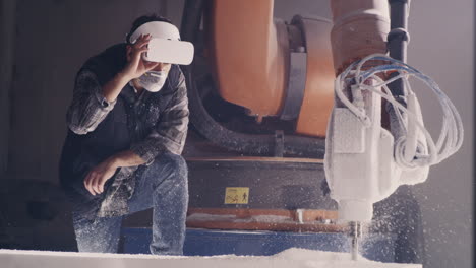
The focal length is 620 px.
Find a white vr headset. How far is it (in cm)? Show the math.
Position in the image: (164, 44)
Endpoints: (137, 28), (192, 59)
Size in the image = √((192 − 137)² + (59 − 28)²) = 63 px
True size ≈ 27.9 cm
Depth = focal length × true size ÷ size in the image = 620 × 27.9 ÷ 63 = 274.6 cm
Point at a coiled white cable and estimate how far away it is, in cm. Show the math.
Position in the image: (413, 121)
Endpoints: (351, 64), (455, 152)
Size in the image = √((455 − 351)² + (152 − 64)²) = 136 px
True size ≈ 55.7 cm
Depth = focal length × true size ÷ size in the image = 620 × 55.7 ÷ 136 = 253.9 cm
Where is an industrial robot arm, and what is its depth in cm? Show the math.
Position in the image: (375, 145)
Endpoints: (353, 249), (406, 64)
Size in the image = √((406 − 353)² + (249 − 64)²) = 192 px
True size ≈ 75.0 cm
Depth = focal length × true size ÷ size in the image = 620 × 75.0 ÷ 192 = 242.2 cm
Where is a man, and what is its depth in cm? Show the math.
Position in the image: (129, 141)
Endpoints: (115, 251), (141, 17)
Size in the image = √((141 − 115)² + (251 − 17)²) = 235 px
True size ≈ 104.4 cm
Depth = focal length × true size ÷ size in the image = 620 × 104.4 ÷ 235 = 275.4 cm
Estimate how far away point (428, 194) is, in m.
2.834
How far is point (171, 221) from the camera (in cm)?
274.0
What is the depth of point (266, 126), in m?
2.979
